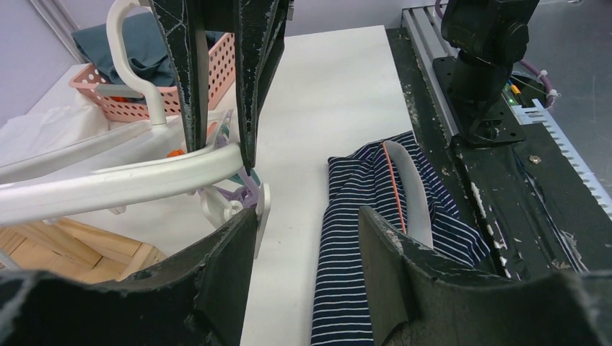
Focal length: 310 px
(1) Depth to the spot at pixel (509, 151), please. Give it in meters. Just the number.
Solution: 0.376
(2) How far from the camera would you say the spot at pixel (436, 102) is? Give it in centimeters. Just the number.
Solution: 46.5
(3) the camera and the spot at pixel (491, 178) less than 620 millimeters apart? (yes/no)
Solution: yes
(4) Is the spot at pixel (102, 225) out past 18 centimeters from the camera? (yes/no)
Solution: yes
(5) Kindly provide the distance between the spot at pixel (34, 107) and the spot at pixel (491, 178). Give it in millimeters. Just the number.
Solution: 803
